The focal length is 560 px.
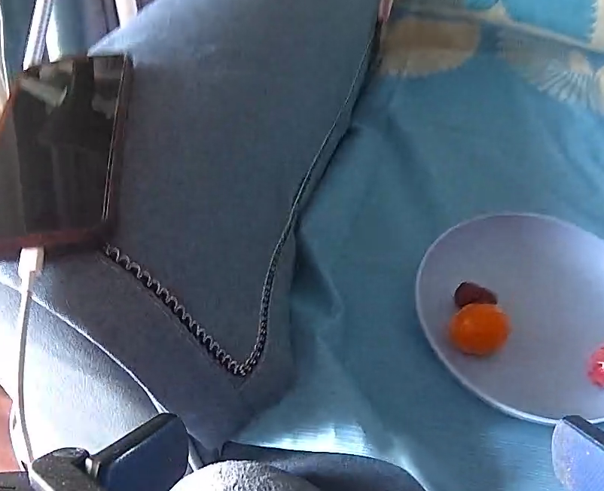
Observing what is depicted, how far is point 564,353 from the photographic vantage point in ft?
1.181

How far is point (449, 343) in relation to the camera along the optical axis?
361 millimetres

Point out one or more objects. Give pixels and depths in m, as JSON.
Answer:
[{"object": "pale blue plate", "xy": [541, 264], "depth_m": 0.419}, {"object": "blue cushion", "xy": [240, 136], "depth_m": 0.351}, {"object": "phone", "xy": [52, 159], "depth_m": 0.264}, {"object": "dark date", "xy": [474, 294], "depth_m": 0.385}]

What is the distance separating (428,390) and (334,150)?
10.87 inches

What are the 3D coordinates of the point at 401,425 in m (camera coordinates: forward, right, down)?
(0.327, 0.060, 0.110)

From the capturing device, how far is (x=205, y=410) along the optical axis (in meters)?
0.286

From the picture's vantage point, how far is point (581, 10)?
0.635 meters

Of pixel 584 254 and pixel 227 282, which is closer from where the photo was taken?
pixel 227 282

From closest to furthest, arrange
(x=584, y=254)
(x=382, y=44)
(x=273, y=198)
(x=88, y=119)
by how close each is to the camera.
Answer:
(x=88, y=119) < (x=273, y=198) < (x=584, y=254) < (x=382, y=44)

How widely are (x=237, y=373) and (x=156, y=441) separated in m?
0.181

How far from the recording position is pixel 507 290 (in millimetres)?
403

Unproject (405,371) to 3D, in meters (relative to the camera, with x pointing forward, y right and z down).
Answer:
(0.355, 0.067, 0.082)

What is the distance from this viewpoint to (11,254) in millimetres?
228

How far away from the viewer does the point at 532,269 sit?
1.365 ft

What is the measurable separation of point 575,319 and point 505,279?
6.2 cm

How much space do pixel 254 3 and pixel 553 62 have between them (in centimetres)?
45.2

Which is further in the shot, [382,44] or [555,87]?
[382,44]

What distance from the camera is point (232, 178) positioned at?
0.333m
